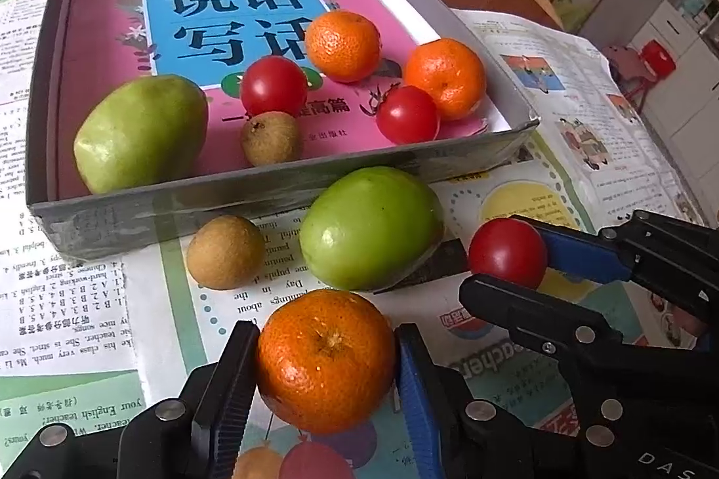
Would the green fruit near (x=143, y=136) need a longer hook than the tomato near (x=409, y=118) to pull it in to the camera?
no
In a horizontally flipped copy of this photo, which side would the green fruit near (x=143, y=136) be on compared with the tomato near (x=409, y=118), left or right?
right
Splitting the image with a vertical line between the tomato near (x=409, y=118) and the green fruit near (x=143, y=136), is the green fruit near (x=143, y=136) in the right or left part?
left
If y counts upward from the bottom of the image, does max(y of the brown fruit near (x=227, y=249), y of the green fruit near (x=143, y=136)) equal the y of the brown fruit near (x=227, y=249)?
no
